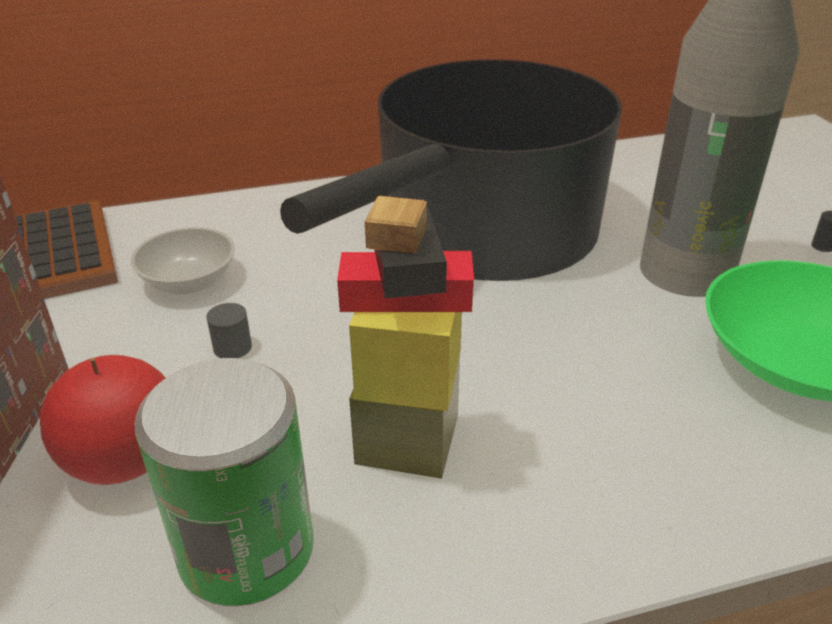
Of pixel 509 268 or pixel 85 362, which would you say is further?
pixel 509 268

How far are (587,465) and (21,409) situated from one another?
1.161ft

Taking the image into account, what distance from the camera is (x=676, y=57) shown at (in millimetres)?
1049

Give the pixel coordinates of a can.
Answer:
[228, 478]

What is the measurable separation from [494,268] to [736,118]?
0.208m

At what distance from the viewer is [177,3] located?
845 millimetres

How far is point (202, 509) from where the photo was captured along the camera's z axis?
0.356 m

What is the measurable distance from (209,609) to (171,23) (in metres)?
0.668

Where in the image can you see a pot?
(484, 188)

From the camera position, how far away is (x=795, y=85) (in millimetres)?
2772

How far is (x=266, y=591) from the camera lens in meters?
0.400

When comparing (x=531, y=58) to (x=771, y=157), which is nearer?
(x=771, y=157)

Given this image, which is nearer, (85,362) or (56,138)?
(85,362)

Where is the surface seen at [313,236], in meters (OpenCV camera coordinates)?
(-0.091, -0.068, 0.700)

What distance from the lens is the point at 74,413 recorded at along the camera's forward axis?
0.429 metres

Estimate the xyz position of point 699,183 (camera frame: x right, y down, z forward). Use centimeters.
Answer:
(20.4, -9.3, 56.8)

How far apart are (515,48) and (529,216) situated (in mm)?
454

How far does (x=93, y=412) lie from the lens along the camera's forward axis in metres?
0.429

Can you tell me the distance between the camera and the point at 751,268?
23.24 inches
